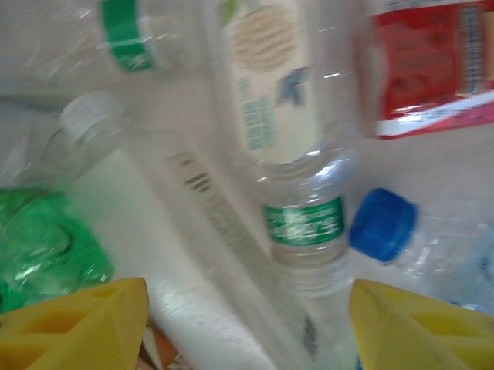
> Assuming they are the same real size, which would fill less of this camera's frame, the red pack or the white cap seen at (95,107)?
the white cap
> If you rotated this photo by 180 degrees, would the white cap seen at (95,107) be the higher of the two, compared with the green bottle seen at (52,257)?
no
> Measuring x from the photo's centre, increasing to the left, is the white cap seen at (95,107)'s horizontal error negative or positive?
positive
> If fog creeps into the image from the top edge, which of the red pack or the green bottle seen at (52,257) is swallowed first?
the red pack
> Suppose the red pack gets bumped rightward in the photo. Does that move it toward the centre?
no
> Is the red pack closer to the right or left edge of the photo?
right
